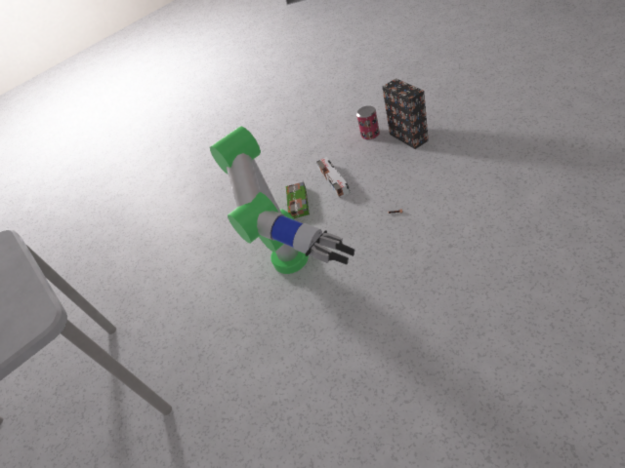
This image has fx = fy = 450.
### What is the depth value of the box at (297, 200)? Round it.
1.6 meters.

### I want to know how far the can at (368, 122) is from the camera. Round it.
1.7 meters.

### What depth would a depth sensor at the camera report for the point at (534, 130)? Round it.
1.5 meters.

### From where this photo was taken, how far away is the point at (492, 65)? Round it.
1.9 meters.

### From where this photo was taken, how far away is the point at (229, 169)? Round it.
1.1 meters.

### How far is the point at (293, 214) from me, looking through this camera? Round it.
1.5 meters.

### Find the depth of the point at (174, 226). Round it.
1.7 meters.

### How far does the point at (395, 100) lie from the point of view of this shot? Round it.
1.6 meters.

